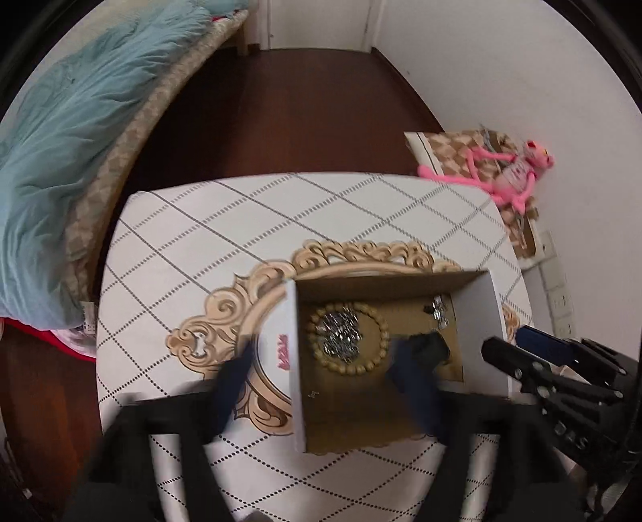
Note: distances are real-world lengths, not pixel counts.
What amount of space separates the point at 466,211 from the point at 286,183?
0.819 feet

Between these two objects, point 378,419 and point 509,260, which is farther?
point 509,260

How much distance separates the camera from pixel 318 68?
1.238m

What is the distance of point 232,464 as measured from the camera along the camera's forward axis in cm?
17.0

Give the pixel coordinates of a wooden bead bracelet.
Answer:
(348, 368)

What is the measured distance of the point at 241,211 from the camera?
265 mm

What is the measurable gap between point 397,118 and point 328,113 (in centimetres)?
37.3

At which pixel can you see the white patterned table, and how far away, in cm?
[281,217], 26.7 cm

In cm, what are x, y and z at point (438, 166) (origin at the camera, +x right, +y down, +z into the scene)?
(34.7, -32.0, 63.2)

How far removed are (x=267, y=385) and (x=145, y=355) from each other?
13.6 cm

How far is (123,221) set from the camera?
24.7 cm

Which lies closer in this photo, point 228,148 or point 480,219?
point 480,219

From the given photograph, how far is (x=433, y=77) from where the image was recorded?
89.1 centimetres

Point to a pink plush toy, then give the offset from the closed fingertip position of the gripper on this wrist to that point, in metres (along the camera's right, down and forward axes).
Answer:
(510, 173), offset (0.560, -0.332, 0.404)

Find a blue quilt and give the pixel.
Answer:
(60, 161)

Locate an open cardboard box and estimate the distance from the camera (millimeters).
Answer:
[478,321], 201 millimeters

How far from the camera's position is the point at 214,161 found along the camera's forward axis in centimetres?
84.3

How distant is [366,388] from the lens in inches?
8.22

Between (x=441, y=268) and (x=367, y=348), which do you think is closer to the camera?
(x=367, y=348)

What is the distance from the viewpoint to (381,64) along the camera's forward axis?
4.495 feet

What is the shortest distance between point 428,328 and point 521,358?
0.422 feet

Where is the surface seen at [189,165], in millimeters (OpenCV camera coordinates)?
(-545, -437, 827)
